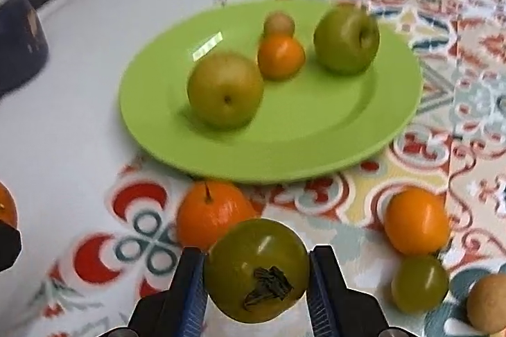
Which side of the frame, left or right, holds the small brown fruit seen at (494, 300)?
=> right
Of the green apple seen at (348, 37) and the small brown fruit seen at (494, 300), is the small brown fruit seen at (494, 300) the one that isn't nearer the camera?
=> no
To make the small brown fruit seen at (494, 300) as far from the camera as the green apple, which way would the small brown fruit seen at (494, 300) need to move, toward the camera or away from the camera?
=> away from the camera
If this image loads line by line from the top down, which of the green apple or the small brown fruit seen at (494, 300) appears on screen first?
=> the green apple
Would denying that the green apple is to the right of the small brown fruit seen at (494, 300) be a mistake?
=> no
